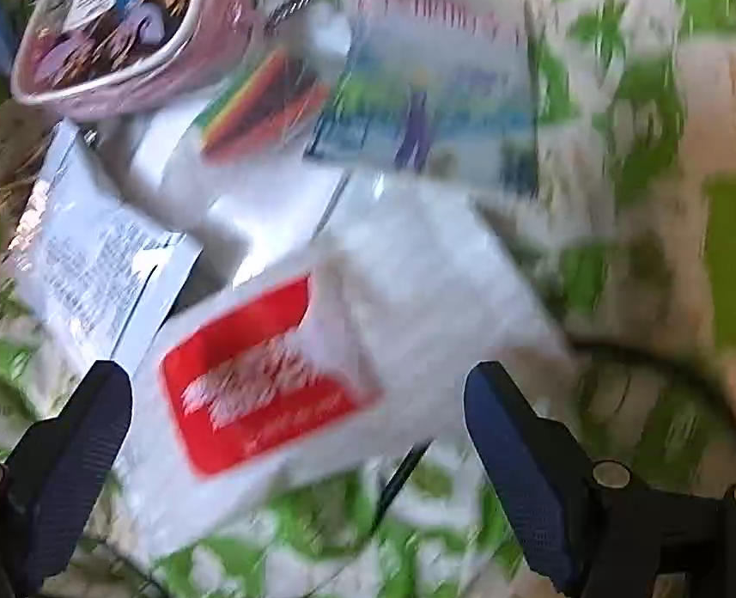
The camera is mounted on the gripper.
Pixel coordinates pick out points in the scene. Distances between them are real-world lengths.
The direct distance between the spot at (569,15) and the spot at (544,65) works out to 0.019 m.
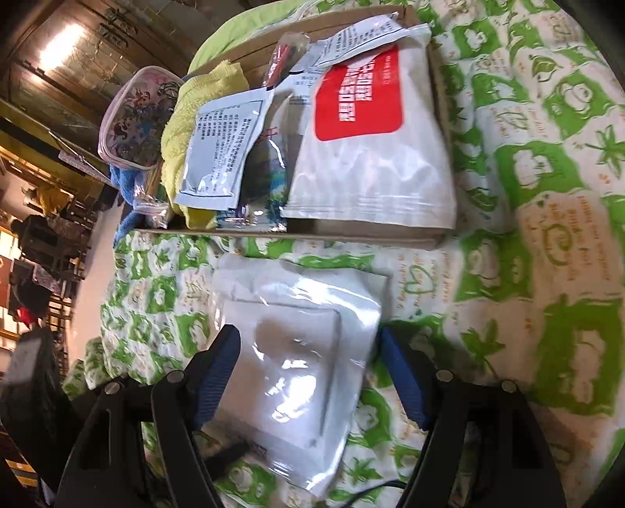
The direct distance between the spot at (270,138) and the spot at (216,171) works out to 0.040 m.
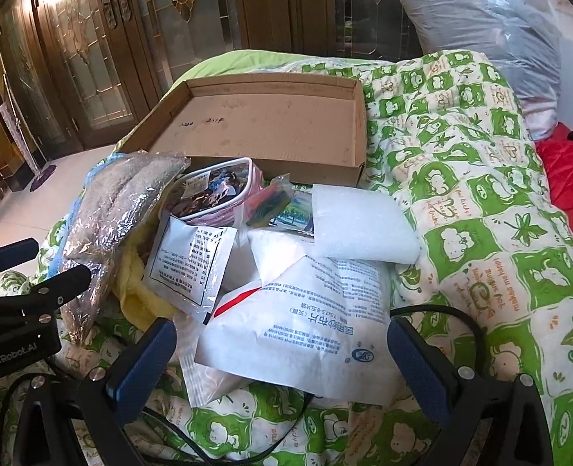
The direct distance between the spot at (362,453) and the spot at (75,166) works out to 2.063 m.
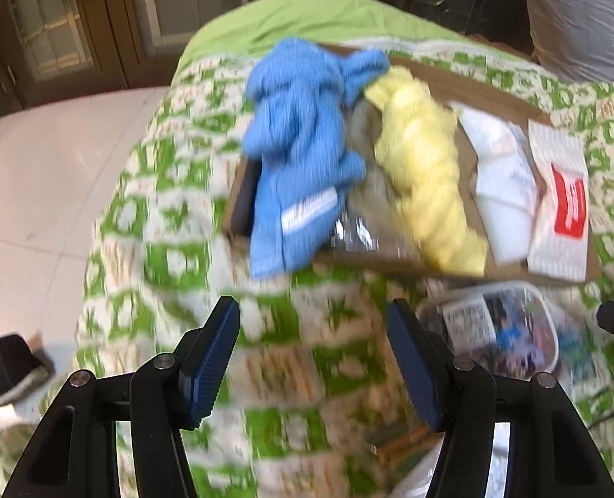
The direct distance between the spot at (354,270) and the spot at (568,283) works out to 0.188 m.
